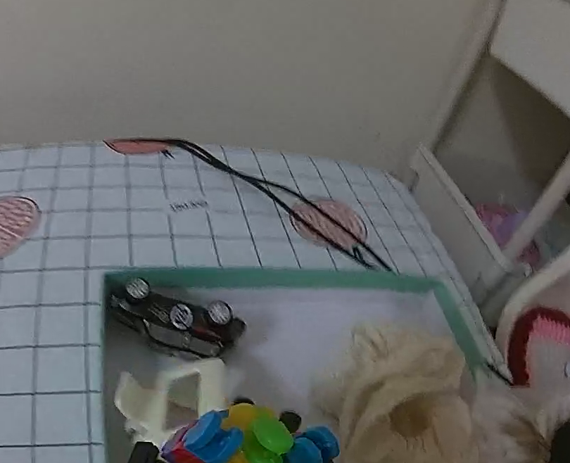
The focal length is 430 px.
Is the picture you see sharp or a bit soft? The picture is a bit soft and lacks fine detail.
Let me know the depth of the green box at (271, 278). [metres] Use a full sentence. Judging by eye, the green box at (271, 278) is 0.256 meters from the camera.
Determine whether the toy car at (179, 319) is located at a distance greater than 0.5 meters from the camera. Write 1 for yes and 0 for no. 0
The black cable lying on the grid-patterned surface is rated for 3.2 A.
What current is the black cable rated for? The black cable is rated for 3.2 A.
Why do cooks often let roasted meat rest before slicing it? Resting helps the meat keep more of its juices when it is cut.
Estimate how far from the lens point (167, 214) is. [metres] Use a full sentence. Seen from the camera, point (167, 214) lies at a depth of 0.311 meters.
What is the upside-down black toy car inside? It is inside the box with the green rim.
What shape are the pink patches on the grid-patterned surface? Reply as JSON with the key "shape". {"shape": "round"}
